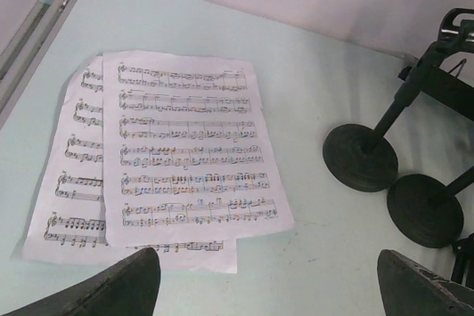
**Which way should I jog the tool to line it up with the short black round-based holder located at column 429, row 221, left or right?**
right

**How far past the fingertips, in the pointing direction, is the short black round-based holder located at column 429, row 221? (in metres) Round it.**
around 0.23 metres

